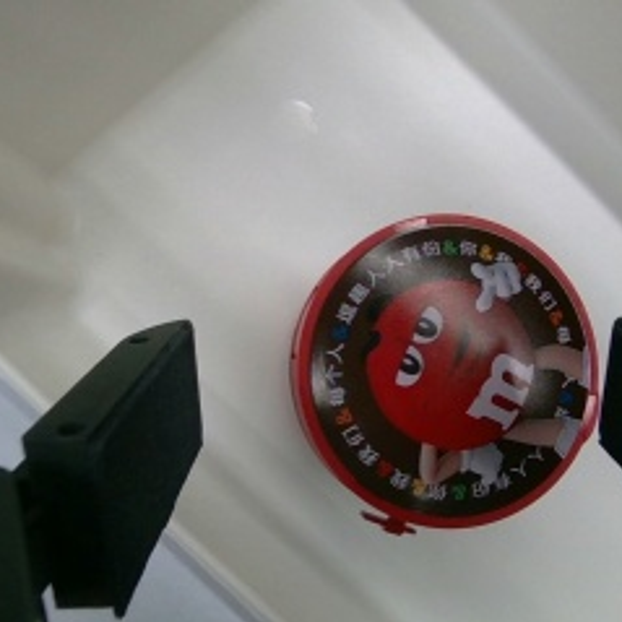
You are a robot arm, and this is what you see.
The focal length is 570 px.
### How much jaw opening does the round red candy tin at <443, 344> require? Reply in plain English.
I'd say 6.4 centimetres.

